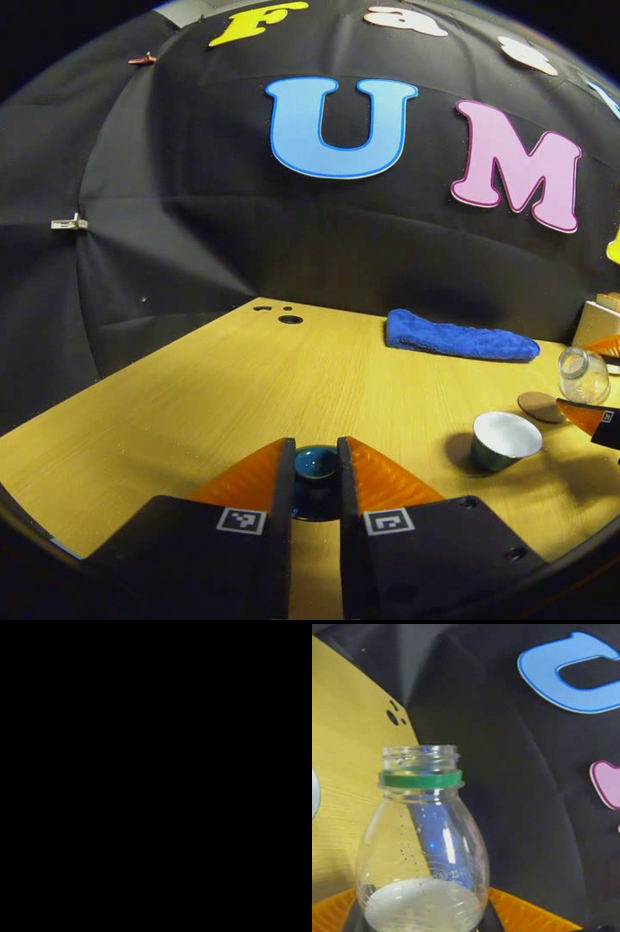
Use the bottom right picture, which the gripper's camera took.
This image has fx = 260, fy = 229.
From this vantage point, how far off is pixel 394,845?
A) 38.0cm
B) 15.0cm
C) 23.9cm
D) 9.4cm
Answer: D)
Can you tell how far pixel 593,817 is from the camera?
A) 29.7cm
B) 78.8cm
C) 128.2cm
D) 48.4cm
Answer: D)
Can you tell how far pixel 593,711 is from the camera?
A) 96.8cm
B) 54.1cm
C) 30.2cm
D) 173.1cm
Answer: B)
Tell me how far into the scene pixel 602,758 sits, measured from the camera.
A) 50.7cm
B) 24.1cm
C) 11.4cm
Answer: A)
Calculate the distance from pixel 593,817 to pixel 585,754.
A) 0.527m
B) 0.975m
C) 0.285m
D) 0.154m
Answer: D)
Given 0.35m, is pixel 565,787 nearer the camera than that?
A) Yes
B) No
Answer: B)
